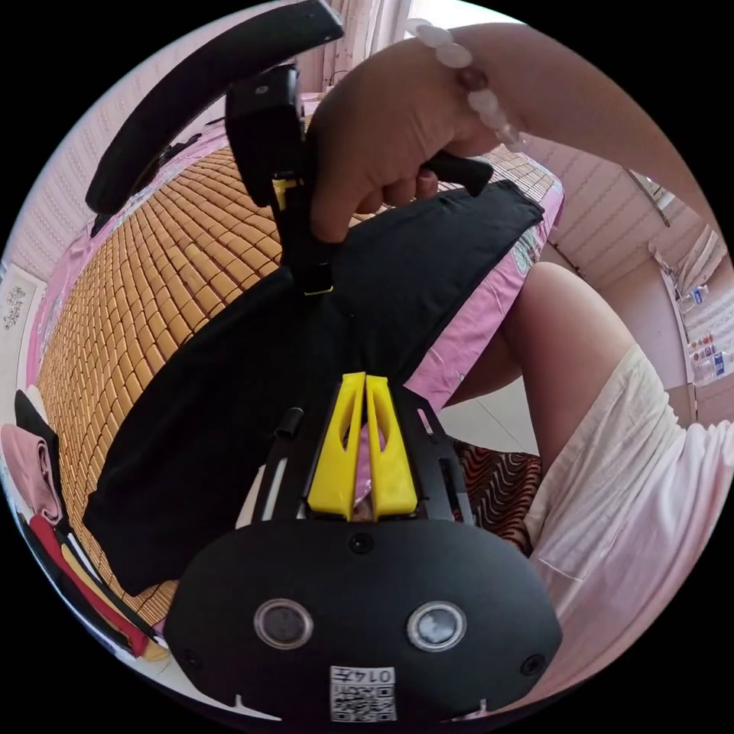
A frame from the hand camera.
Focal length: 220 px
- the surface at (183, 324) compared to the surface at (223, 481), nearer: surface at (223, 481)
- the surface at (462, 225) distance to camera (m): 0.258
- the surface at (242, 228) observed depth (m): 0.244
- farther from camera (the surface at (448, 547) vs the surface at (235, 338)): surface at (235, 338)
